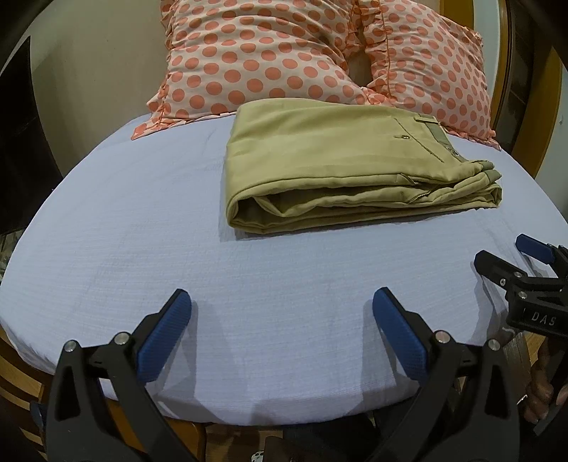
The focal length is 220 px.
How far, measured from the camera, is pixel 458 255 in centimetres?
13.6

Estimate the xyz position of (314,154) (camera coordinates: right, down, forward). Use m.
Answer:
(0.027, -0.070, 0.186)

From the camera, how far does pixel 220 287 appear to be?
12.3 cm

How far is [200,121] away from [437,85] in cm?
50.0

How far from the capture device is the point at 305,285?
0.411 feet

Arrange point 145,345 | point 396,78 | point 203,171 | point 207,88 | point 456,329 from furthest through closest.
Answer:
point 396,78, point 207,88, point 203,171, point 456,329, point 145,345

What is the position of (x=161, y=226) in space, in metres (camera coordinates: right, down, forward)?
(-0.100, -0.005, 0.157)

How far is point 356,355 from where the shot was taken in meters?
0.10

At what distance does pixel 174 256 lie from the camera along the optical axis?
0.452 ft

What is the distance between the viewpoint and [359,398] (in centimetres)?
7.9

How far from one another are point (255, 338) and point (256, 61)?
416 millimetres

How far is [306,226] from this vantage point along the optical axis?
0.15m

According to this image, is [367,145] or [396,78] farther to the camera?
[396,78]

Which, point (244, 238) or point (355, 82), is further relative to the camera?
point (355, 82)

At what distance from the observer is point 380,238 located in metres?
0.15

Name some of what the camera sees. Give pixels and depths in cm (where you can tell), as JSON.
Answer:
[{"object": "khaki pants", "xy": [337, 167], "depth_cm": 14.5}, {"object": "pale blue sheet", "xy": [142, 249], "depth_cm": 14.1}, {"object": "beige wall", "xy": [99, 71]}]

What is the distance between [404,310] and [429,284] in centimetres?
5.9

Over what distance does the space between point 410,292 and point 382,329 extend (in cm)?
4.0
